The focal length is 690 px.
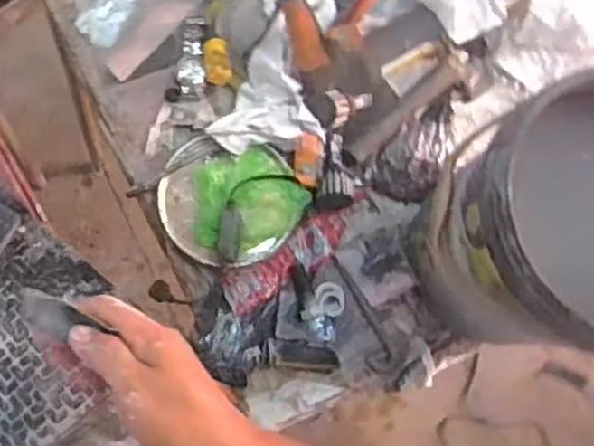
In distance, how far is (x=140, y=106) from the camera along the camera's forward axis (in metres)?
0.78

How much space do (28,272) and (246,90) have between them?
0.35 meters

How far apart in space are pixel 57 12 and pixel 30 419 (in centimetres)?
49.5

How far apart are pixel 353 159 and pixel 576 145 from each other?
0.23 metres

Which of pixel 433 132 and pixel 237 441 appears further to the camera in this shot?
pixel 433 132

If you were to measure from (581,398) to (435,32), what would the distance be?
93.5 cm

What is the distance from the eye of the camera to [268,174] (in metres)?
0.76

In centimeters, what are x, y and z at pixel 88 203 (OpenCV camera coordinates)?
(-46.4, -4.4, 146.6)

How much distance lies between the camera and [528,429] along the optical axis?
1509 mm

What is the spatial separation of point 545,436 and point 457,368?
0.20m

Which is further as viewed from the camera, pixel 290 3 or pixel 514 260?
pixel 290 3

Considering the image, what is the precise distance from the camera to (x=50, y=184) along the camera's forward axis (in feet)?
4.84

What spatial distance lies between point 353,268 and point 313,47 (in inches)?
9.40

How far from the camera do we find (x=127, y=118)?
77.1 centimetres

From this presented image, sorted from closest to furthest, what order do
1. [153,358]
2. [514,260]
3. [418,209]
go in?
[153,358] → [514,260] → [418,209]

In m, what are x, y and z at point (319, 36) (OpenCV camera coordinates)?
(0.019, -0.196, 0.747)

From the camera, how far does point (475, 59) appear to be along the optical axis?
853 millimetres

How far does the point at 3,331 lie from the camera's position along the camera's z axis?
52.3 centimetres

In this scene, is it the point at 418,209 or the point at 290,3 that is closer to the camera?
the point at 290,3

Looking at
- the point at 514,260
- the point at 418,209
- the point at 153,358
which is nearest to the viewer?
the point at 153,358

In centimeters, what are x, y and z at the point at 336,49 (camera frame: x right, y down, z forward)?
(3.7, -18.5, 75.9)

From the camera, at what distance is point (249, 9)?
800 millimetres

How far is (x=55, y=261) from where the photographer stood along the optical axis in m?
0.54
